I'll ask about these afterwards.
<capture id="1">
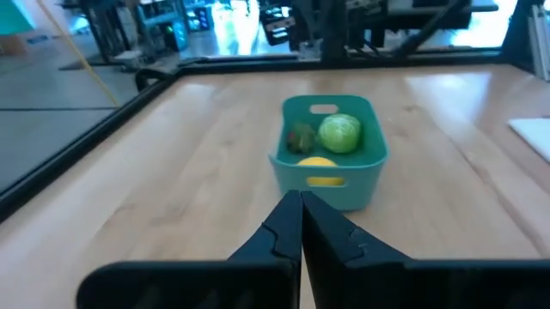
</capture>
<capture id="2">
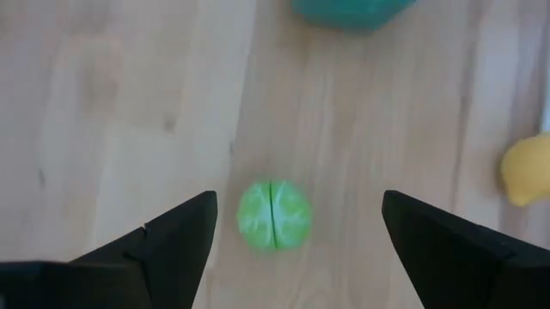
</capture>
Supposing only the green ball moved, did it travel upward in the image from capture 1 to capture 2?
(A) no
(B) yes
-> (A)
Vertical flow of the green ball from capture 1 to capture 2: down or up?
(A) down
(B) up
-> (A)
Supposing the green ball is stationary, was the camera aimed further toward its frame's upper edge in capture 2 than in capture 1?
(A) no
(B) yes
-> (B)
